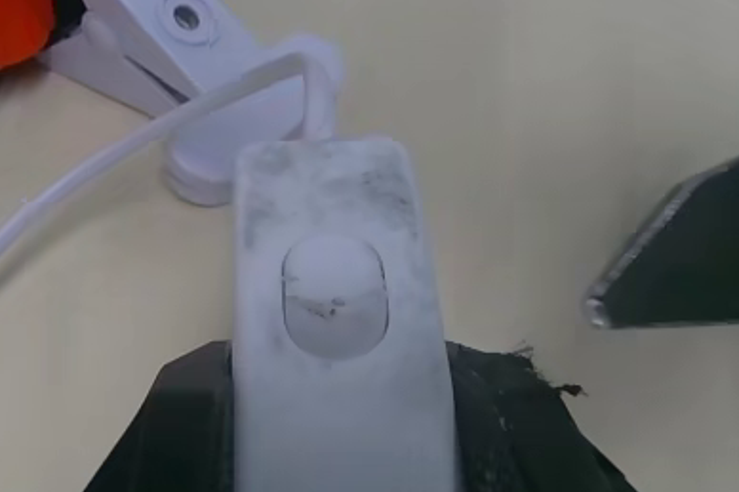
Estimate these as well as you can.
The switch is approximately 0.01 metres in width.
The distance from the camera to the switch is 0.08 metres.
